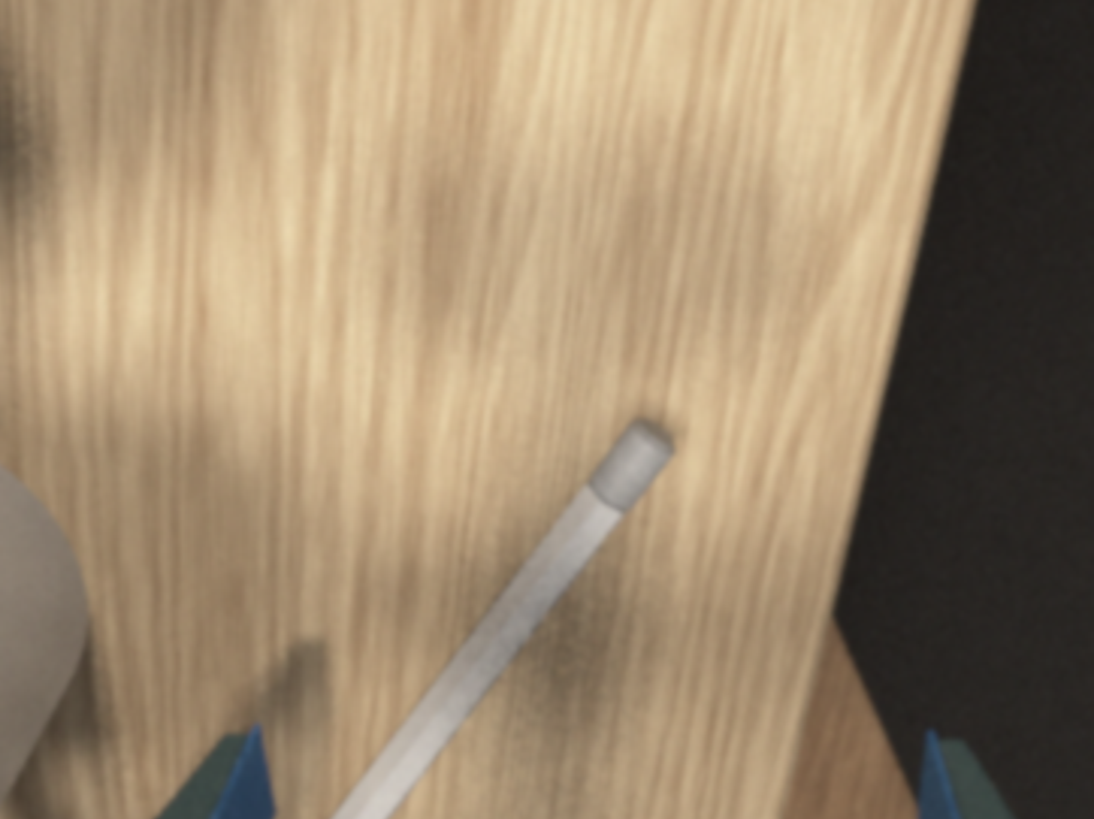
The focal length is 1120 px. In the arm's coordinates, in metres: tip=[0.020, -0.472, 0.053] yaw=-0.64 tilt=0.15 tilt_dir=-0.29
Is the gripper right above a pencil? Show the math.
Pencil: pixel (460, 687)
Where the gripper would land: (574, 578)
Offset right in the picture ≈ -0.020 m
Offset up in the picture ≈ -0.014 m
Picture right, in the arm's axes = (cos(yaw), sin(yaw)) = (cos(-0.64), sin(-0.64)) = (0.802, -0.597)
Picture up, in the arm's axes = (-sin(yaw), cos(yaw)) = (0.597, 0.802)
Move = offset right × picture right + offset up × picture up = -0.020 × (0.802, -0.597) + (-0.014) × (0.597, 0.802) = (-0.024, 0.001) m
Goal = tip + move = (0.020, -0.472) + (-0.024, 0.001) = (-0.004, -0.471) m
Length of the move = √((-0.024)² + 0.001²) = 0.024 m
Lined up (within 0.02 m)? 0.024 ≥ 0.02, so no
